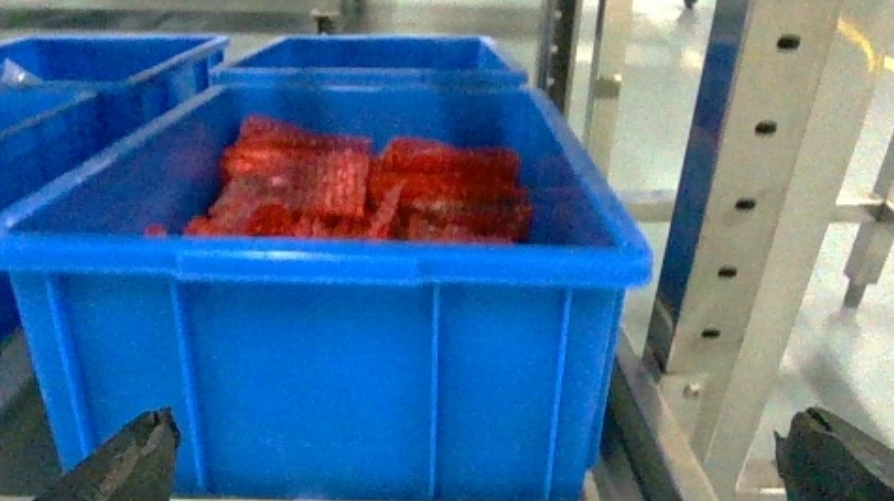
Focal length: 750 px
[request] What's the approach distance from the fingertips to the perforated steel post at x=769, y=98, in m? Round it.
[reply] Roughly 0.34 meters.
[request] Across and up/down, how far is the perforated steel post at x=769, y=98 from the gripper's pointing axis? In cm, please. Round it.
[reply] You'd move 19 centimeters right and 6 centimeters down.
